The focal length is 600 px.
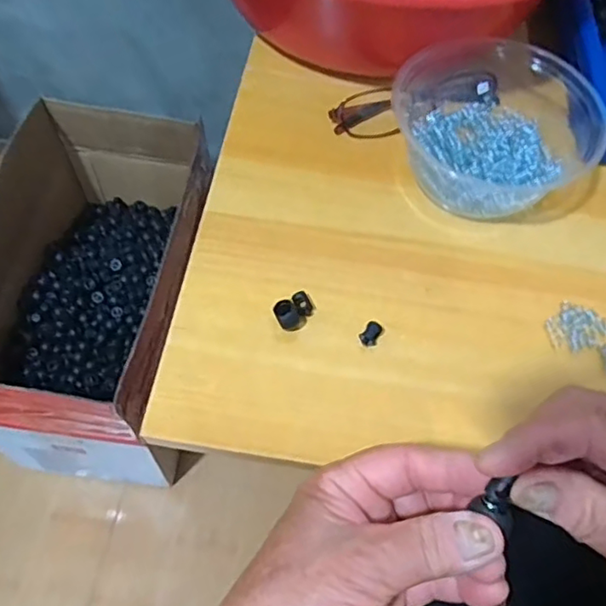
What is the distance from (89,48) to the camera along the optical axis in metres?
0.842

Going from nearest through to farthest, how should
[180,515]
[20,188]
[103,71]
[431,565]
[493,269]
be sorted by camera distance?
[431,565]
[493,269]
[20,188]
[180,515]
[103,71]

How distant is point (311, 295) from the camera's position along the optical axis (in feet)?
1.250

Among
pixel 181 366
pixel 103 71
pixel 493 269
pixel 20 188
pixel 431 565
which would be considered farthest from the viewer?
pixel 103 71

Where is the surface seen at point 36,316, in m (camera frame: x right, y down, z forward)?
(-0.311, 0.015, 0.705)

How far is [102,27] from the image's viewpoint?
0.819 meters

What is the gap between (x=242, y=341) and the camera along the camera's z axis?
36.2 centimetres

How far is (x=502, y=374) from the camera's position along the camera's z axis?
0.367m

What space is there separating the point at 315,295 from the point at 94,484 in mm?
550

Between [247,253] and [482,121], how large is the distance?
0.203 meters

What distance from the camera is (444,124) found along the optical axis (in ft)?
1.442

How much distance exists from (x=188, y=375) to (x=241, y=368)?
0.101ft

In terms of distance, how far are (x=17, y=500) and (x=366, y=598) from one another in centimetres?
68.6

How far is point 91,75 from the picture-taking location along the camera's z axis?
2.867 feet

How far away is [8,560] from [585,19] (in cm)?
82.5

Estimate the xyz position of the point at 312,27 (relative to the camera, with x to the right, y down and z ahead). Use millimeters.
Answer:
(7, -205, 450)

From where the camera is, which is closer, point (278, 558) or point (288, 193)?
point (278, 558)

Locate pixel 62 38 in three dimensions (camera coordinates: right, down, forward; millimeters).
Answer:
(-332, -365, 835)

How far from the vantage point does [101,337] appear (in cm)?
71.2

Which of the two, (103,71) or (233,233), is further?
(103,71)

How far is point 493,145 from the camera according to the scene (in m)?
0.430

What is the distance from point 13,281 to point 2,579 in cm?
35.9

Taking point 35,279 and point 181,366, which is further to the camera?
point 35,279
